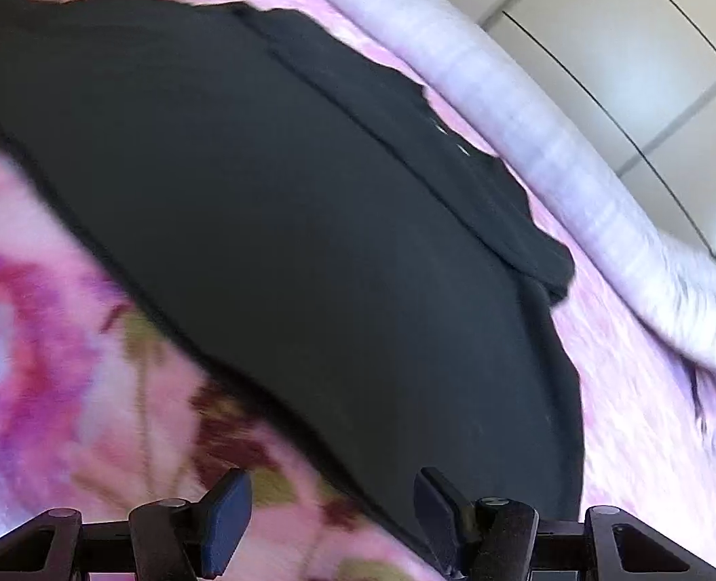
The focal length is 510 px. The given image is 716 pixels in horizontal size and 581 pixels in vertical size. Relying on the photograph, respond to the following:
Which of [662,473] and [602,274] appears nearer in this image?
[662,473]

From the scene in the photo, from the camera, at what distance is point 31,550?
2.67 inches

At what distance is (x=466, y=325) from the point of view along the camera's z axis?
1.125ft

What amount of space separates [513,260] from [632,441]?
22.7 cm

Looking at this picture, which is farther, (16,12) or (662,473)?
(662,473)

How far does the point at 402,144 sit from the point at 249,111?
0.644ft

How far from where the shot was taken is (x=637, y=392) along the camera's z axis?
56.6cm

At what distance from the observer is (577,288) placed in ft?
2.13

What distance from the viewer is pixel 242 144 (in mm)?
312

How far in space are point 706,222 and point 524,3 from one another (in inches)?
48.68

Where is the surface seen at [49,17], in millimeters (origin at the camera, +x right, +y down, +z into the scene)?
(-215, -207, 277)

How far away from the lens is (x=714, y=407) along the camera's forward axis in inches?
28.90

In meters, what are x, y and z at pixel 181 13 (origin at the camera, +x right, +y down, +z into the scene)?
(-0.159, -0.266, 0.404)

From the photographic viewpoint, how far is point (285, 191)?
304 millimetres

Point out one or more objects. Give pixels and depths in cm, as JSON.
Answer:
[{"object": "garment", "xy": [296, 226], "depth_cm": 28.7}]

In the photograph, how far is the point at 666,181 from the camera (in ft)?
6.26

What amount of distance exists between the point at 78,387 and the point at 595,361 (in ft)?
1.69

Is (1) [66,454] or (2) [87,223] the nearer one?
(1) [66,454]
